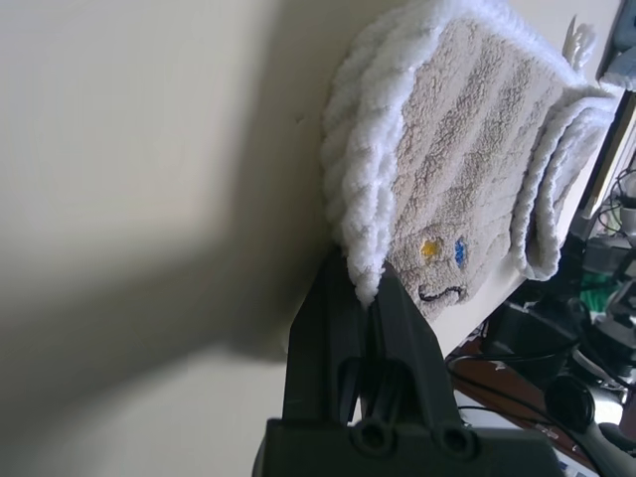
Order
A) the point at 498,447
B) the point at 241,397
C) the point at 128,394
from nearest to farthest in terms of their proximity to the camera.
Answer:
1. the point at 498,447
2. the point at 128,394
3. the point at 241,397

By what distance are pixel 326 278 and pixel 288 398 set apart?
0.110ft

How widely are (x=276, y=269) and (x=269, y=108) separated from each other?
4.6 centimetres

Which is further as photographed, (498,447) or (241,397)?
(241,397)

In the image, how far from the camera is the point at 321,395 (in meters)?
0.077

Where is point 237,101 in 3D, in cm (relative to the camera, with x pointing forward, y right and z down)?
(8.0, -1.7, -2.8)

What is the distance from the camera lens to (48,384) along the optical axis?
7.4cm

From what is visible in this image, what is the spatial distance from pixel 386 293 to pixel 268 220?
0.118ft

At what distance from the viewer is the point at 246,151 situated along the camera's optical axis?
3.43 inches

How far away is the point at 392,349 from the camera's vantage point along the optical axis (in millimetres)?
86

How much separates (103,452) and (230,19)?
0.323 ft

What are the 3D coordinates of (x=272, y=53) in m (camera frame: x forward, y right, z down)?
(0.082, -0.009, -0.039)

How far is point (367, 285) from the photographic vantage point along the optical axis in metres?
0.101

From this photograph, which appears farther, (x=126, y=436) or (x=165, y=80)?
(x=126, y=436)

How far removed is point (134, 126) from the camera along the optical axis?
0.217ft

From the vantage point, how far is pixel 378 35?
0.090 meters

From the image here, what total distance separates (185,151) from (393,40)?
5.3 centimetres

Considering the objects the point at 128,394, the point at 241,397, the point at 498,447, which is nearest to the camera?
the point at 498,447

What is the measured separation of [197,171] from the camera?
80 millimetres

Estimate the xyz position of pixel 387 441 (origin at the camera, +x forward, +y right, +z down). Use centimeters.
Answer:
(6.0, 1.1, 3.1)

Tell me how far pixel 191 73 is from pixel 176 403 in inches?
3.26

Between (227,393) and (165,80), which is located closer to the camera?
(165,80)

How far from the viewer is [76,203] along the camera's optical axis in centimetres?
6.4
